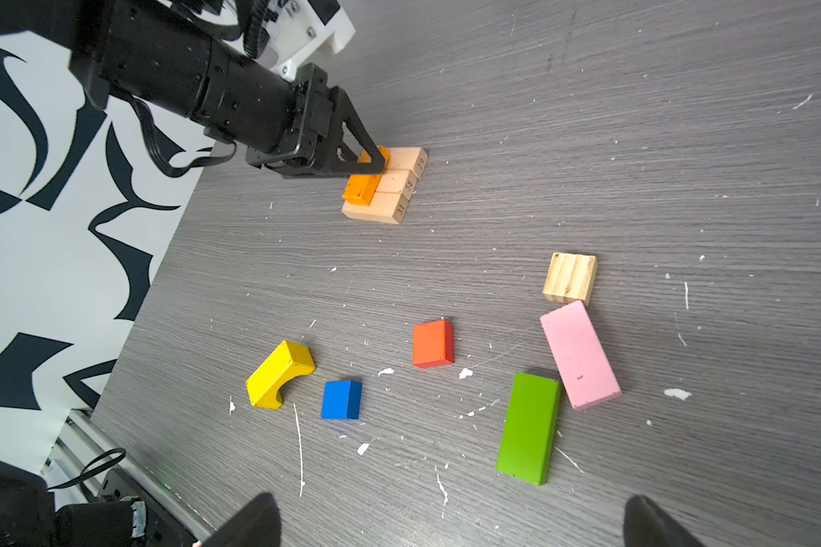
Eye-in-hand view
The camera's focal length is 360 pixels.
- Given the blue block at (342, 393), is the green block at (525, 452) left or right of it in the image? Format: JSON
- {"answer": "right"}
- In the wrist camera's frame, what's the left/right, up/down and forward/back translation from the green block at (525, 452) to the pink block at (589, 380)? (in centimetres) Positive means right and down and forward. Format: JSON
- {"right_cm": 3.8, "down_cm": -4.2, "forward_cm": -0.5}
- Is the green block at (525, 452) too wide for the jaws at an opening of 1.8 cm? Format: JSON
- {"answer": true}
- Hey, quick question: would the pink block at (589, 380) be too wide for the gripper if the fingers open to 1 cm? Format: JSON
- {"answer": true}
